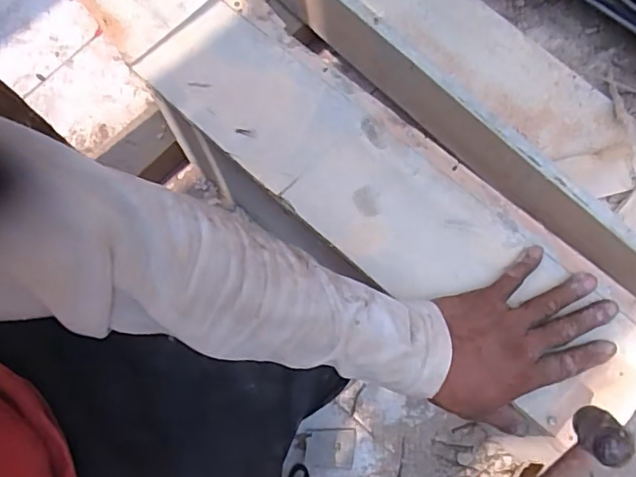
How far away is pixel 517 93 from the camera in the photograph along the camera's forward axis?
0.688 m

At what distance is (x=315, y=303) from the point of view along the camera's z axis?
0.361 meters

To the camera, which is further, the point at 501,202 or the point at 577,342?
the point at 501,202

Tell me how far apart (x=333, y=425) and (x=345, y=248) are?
0.267 meters

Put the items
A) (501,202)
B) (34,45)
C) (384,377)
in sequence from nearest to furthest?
(384,377) < (501,202) < (34,45)

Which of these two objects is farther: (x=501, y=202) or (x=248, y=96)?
(x=248, y=96)

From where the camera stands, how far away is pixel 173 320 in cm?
31.4

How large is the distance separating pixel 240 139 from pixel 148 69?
129 millimetres

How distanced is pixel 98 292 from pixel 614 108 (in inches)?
25.40

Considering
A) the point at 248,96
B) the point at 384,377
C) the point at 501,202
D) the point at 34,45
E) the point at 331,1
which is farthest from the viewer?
the point at 34,45

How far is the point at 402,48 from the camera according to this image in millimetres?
591

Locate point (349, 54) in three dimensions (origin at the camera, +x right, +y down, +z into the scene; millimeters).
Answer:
(45, -245, 715)

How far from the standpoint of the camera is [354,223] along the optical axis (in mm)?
506

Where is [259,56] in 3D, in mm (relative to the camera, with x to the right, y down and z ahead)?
(-60, -192, 575)

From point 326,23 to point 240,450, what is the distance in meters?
0.506

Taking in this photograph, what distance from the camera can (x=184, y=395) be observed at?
46.1cm

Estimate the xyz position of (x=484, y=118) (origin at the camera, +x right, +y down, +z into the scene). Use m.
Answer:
(0.181, -0.129, 0.570)

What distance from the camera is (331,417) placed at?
0.664 m

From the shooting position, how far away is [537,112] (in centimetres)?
67.3

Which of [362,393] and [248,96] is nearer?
[248,96]

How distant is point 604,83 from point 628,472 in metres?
0.495

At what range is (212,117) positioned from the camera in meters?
0.553

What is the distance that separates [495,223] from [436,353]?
0.147 meters
